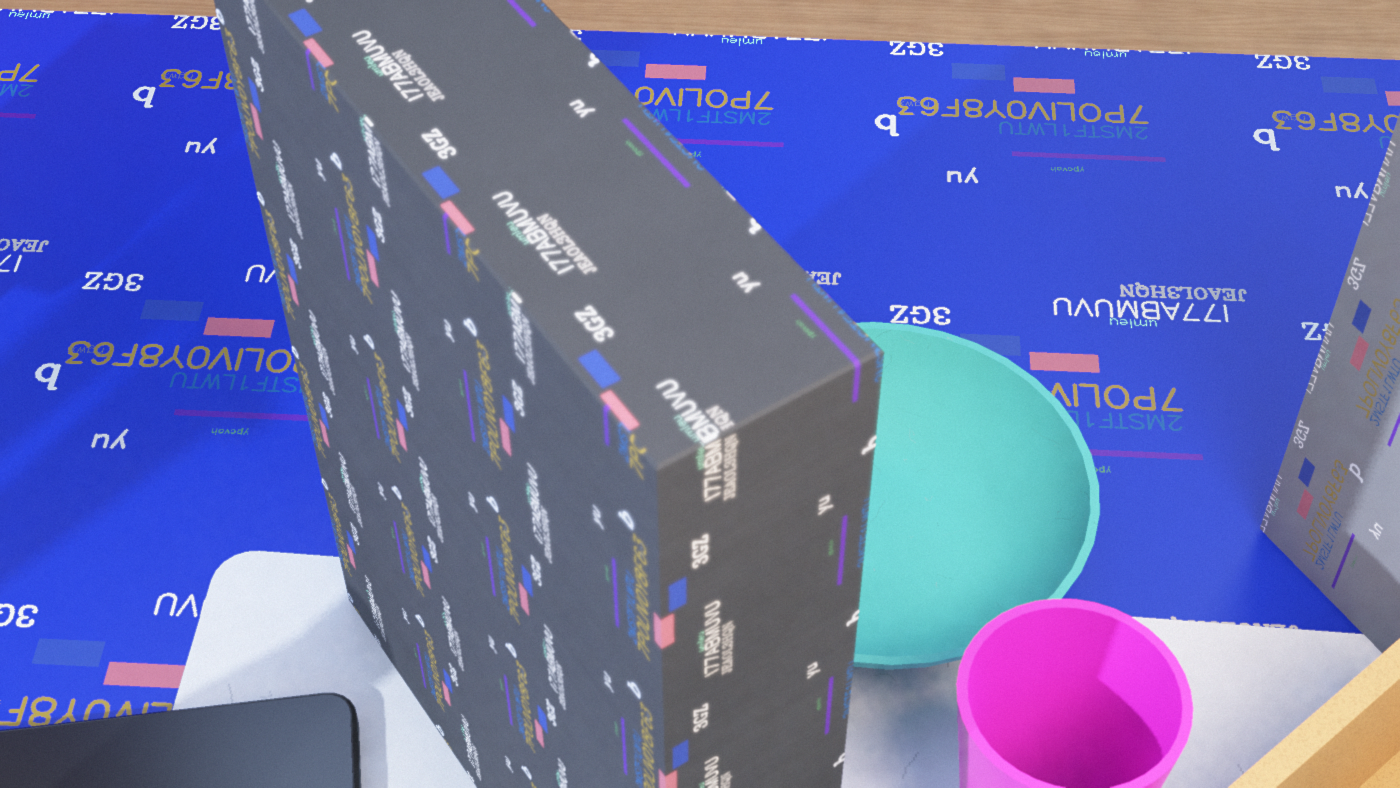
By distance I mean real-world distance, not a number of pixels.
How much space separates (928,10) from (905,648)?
1506 millimetres

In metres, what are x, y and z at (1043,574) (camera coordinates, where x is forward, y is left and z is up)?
(0.696, -0.114, -0.060)

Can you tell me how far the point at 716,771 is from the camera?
0.489m

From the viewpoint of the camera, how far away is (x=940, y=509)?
73.4cm

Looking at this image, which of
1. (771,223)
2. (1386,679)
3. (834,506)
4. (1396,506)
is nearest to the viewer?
(834,506)

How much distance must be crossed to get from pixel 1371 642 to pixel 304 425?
38.3 centimetres

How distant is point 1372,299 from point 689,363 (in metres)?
0.303

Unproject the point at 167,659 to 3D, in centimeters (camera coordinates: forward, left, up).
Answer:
(69.9, 17.8, -8.9)

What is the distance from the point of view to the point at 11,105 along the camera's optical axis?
87.9 centimetres

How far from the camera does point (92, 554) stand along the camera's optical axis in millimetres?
728

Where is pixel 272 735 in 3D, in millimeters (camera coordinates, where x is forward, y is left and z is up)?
(670, 137, -110)

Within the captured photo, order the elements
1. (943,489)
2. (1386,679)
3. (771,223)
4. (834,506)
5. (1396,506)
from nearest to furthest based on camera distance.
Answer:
(834,506)
(1386,679)
(1396,506)
(943,489)
(771,223)

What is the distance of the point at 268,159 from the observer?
21.27 inches

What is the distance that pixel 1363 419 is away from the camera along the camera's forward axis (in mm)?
656

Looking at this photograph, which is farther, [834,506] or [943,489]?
[943,489]

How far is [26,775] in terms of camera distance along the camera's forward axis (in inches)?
26.03

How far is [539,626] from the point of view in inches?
20.17

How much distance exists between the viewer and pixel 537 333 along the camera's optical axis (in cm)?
41.5

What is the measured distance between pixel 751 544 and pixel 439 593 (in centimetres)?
18.4

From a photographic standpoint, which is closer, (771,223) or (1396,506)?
(1396,506)

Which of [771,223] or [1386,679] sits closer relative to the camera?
[1386,679]

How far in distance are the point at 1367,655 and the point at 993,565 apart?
12.7 cm

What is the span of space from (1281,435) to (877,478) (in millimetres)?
151
